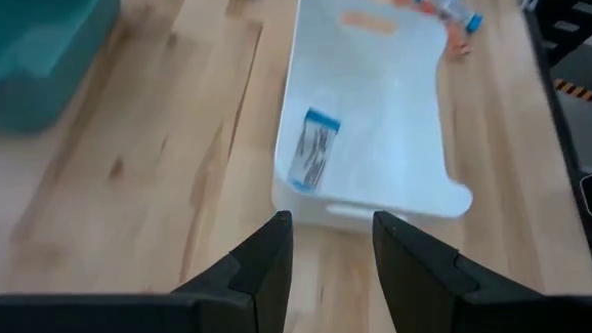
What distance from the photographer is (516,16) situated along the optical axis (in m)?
0.475

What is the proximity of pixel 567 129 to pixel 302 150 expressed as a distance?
336 mm

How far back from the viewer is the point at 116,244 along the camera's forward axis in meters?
0.241

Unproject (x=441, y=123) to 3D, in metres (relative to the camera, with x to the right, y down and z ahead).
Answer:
(0.158, -0.046, 0.354)

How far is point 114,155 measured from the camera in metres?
0.270

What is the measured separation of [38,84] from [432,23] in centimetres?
31.7

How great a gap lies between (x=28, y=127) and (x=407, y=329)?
29.6 centimetres

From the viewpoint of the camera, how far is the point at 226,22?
0.358m

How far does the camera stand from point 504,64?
0.420 meters

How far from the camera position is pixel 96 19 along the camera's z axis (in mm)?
286

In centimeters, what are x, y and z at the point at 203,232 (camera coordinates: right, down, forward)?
(-7.1, 5.0, 25.7)

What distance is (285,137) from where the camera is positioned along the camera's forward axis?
0.973 feet

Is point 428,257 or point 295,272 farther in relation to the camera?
point 295,272

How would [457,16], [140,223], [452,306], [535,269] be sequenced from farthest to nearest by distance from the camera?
[457,16] > [535,269] > [140,223] > [452,306]

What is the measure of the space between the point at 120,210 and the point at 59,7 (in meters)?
0.216

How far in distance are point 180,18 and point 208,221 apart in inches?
8.74

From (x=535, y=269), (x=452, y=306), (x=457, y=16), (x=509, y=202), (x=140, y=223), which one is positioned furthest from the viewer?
(x=457, y=16)

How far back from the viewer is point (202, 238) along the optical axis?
0.255m

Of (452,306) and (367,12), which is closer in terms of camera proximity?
(452,306)

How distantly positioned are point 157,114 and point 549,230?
38.9 centimetres

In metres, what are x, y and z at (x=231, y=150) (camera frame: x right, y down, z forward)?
(-0.056, -0.014, 0.292)

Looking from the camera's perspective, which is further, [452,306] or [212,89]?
[212,89]

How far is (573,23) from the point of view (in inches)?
23.71
